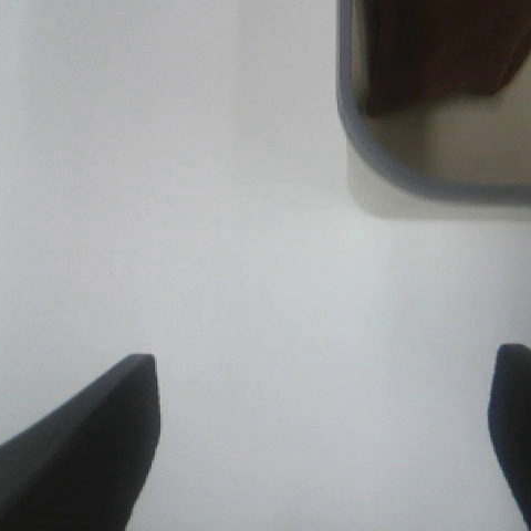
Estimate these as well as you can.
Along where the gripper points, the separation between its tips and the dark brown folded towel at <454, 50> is fourteen inches.
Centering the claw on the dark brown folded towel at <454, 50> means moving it four inches to the right and two inches up.
